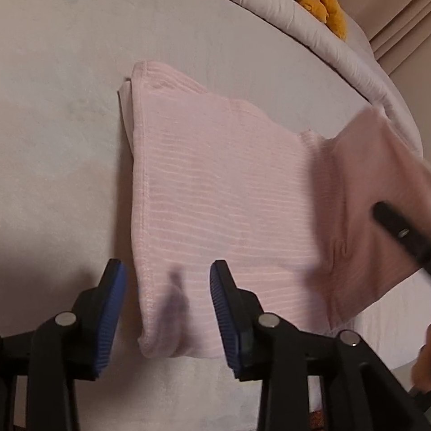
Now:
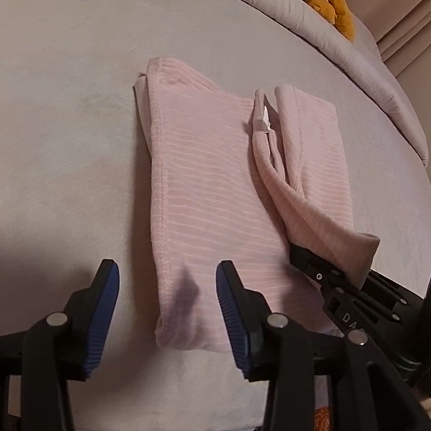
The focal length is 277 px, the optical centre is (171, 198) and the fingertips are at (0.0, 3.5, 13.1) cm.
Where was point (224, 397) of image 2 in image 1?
[214, 403]
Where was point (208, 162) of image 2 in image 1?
[193, 165]
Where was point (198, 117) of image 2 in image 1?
[183, 120]
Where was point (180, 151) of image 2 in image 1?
[164, 156]
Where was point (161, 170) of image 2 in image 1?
[143, 175]
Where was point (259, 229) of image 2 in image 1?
[247, 232]
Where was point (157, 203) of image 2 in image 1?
[138, 209]
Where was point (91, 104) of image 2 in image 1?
[76, 109]
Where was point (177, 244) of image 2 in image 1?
[159, 250]
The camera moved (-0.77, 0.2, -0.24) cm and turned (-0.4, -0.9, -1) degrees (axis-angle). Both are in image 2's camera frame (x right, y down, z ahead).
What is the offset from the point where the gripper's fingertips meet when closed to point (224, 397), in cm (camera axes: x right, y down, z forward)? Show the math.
In image 1: (214, 403)
Lens distortion: too large to triangulate
Estimated depth ≈ 15.8 cm
Right of the camera ≈ 3.9 cm
Down from the camera ≈ 14.4 cm
From the fingertips = (right, down, depth) - fingertips = (3.9, 14.4, 15.8) - (0.0, 3.5, 13.1) = (3.9, 10.9, 2.7) cm
If I closed now, would that point be between the fingertips? no
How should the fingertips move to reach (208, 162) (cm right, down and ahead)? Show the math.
In image 1: (193, 165)
Lens distortion: small
With the camera's turn undone = (193, 165) rotated by (0.4, 0.9, 1) degrees = (198, 163)
Shift in x = 198 - 208 = -10 px
Pixels from centre = 198 - 171 = 27 px
Depth = (focal length * move right - pixels from centre * move ahead) / shift = (277 * (-0.77) - 27 * (-0.24)) / (-10) = (-213.29 - (-6.48)) / (-10) = -206.81 / (-10) = 20.7 cm
Right of the camera = (x - centre x) * depth / focal length = (208 - 171) * 20.7 / 277 = 2.8 cm
Down from the camera = (y - centre y) * depth / focal length = (162 - 198) * 20.7 / 277 = -2.7 cm
From the fingertips = (right, down, depth) - fingertips = (2.8, -2.7, 20.7) - (0.0, 3.5, 13.1) = (2.8, -6.2, 7.6) cm
If I closed now, would that point be between the fingertips? no
